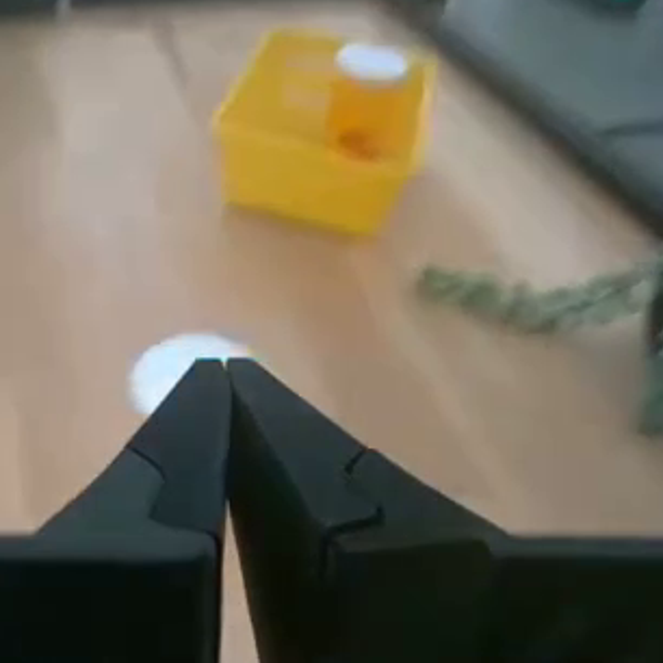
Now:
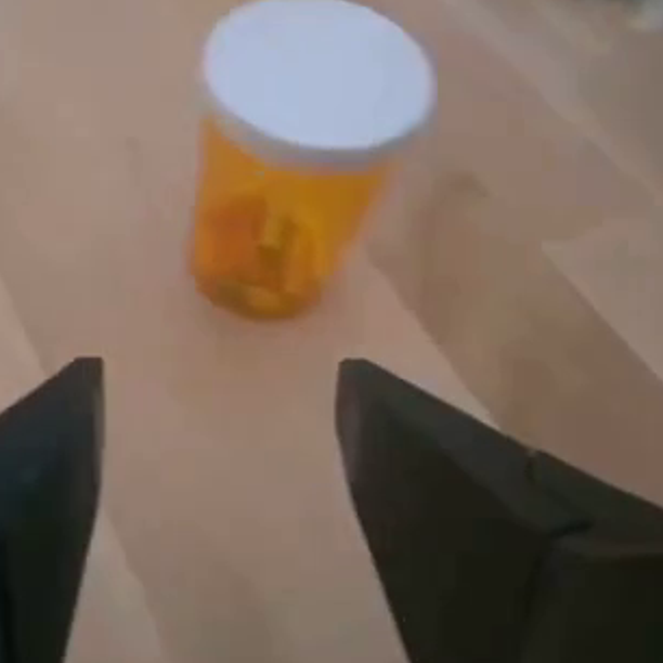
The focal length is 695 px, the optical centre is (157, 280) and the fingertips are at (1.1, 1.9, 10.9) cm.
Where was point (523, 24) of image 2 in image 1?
[446, 347]
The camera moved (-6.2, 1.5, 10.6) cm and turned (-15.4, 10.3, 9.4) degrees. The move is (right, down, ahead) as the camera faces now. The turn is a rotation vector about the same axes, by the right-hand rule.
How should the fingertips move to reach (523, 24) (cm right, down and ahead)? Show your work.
Same point in image 1: (446, 347)
Lens distortion: small
Corrected for the turn = (446, 347) rotated by (15.4, -10.3, -9.4) degrees = (304, 124)
Shift in x = 304 − 523 = -219 px
Pixels from centre = 304 − 157 = 147 px
Depth = (focal length × move right − pixels from centre × move ahead) ÷ shift = (695 × (-6.2) − 147 × 10.6) ÷ (-219) = (-4309 − 1558.2) ÷ (-219) = -5867.2 ÷ (-219) = 26.8 cm
Right of the camera ≈ 14.3 cm
Down from the camera ≈ -10.0 cm
Offset = (right, down, depth) − fingertips = (14.3, -10.0, 26.8) − (1.1, 1.9, 10.9) = (13.2, -11.9, 15.9) cm
Between the fingers? no
